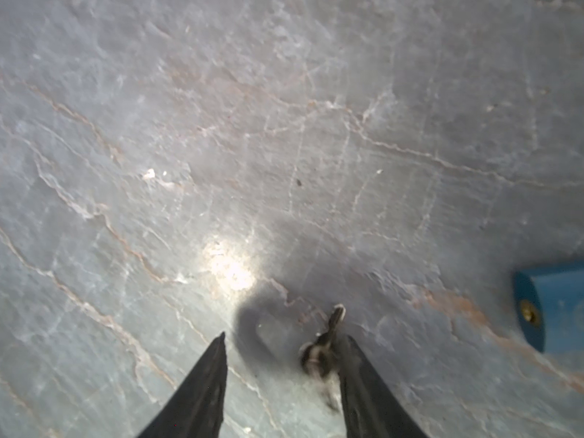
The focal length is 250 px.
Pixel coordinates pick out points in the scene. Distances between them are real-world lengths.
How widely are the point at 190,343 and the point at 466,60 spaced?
14.7 cm

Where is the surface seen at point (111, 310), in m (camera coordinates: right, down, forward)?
(-0.084, 0.040, 0.113)

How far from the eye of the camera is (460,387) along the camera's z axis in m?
0.096

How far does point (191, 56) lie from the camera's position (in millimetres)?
94

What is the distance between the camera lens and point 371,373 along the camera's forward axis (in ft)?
0.240

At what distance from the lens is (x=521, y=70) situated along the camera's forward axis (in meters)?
0.081

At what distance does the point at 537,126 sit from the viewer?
0.272 ft

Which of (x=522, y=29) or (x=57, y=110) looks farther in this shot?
(x=57, y=110)

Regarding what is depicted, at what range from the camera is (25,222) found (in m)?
0.114

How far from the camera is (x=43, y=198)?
11.1cm

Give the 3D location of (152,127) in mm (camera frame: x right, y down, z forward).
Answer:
(-59, -36, 100)

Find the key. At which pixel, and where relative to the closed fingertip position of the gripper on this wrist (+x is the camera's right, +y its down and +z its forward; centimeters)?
(324,350), offset (1.8, 0.2, 0.5)

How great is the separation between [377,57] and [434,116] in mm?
28

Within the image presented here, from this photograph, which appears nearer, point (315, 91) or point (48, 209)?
point (315, 91)

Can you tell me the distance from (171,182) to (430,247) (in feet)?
0.341

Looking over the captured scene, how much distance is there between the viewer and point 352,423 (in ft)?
0.202

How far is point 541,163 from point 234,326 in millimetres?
124

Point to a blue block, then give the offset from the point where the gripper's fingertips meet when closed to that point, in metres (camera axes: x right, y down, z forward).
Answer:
(572, 303), offset (0.089, -0.024, -0.018)
